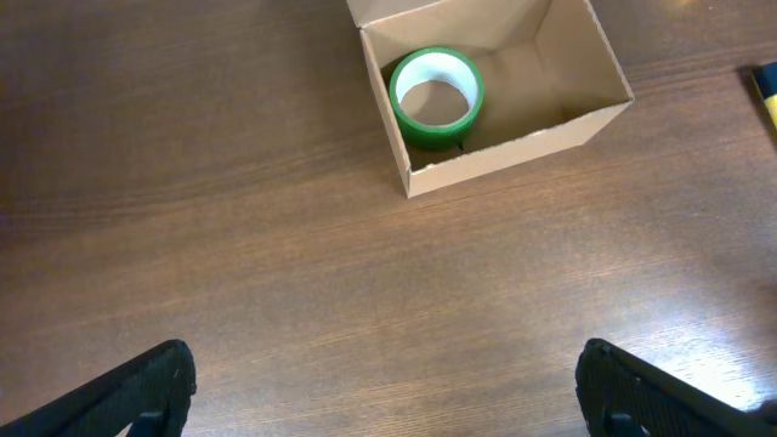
[request] With depth held fixed, what translation aligns the gripper with the green roll near (436, 90)?
[reply] 5.1 centimeters to the right, then 0.9 centimeters up
[request] Distance the end effector must still advance to draw level with the green roll near (436, 90)?
[reply] 38.0 centimeters
[request] The container near (510, 151): left or right of the hand?
[reply] Right
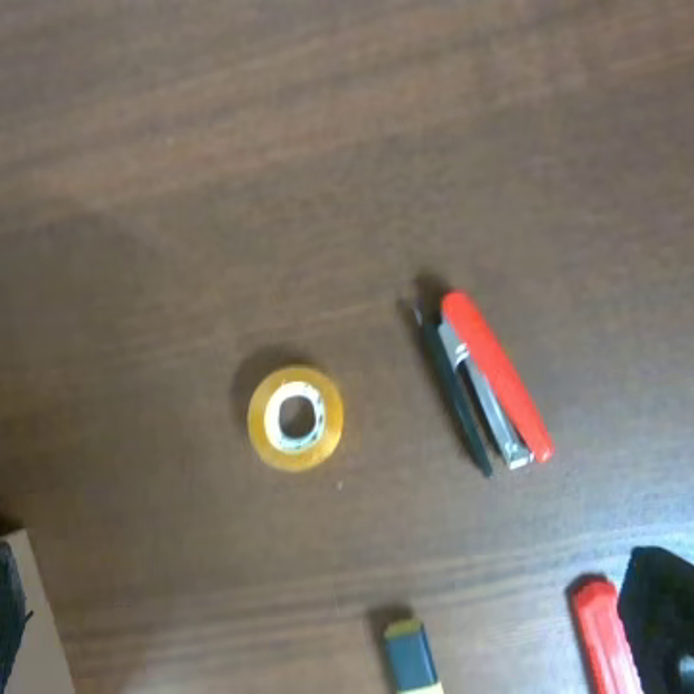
[request] Distance the end effector must still advance to draw level with the small yellow tape roll near (295, 419)?
[reply] 24.1 centimeters
[request] The small yellow tape roll near (295, 419): left or right of the hand?
[reply] Left
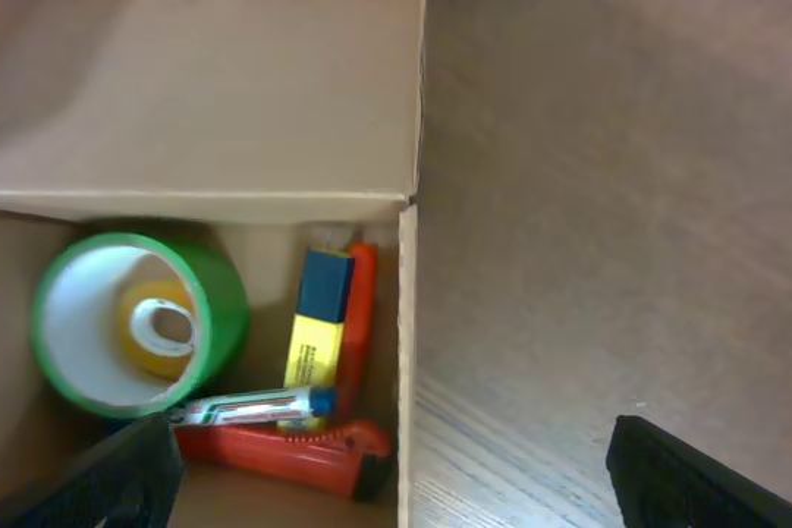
[request] Distance the end effector must still advance to draw level with the red utility knife near (285, 445)?
[reply] 9.9 centimeters
[request] The pen near (248, 407): left or right of the hand?
[reply] Left
